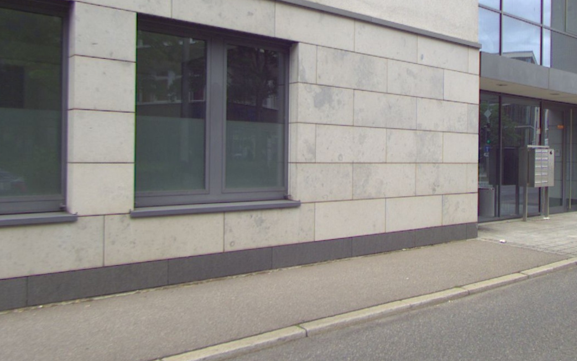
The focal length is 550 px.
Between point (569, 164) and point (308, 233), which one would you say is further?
point (569, 164)

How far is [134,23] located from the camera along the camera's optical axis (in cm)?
572

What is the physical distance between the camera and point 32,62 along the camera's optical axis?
5.39 meters

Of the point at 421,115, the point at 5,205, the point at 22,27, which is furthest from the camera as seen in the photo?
the point at 421,115

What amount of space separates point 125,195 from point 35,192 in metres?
0.81

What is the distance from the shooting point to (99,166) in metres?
5.61

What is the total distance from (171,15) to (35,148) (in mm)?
1894

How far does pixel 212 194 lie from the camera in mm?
6565

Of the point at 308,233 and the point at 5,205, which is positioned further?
the point at 308,233

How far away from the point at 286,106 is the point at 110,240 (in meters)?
2.73

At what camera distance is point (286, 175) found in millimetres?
7188

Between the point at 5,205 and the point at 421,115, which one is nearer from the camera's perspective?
the point at 5,205

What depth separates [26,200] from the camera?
544 centimetres

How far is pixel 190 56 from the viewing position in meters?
24.9

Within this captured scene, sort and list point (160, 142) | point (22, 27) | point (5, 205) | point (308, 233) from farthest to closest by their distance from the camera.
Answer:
point (22, 27)
point (308, 233)
point (160, 142)
point (5, 205)

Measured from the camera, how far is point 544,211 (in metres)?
12.9

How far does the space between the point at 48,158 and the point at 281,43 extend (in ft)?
10.1

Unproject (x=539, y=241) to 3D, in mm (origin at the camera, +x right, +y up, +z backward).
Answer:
(4222, -982, -8986)

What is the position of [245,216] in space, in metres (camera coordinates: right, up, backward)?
(-0.49, -0.41, -6.63)

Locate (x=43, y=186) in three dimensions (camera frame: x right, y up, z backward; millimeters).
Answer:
(-2348, -48, -5541)

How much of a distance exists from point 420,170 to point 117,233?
15.5 feet

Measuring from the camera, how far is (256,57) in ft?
22.6

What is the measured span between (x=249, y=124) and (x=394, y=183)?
98.7 inches
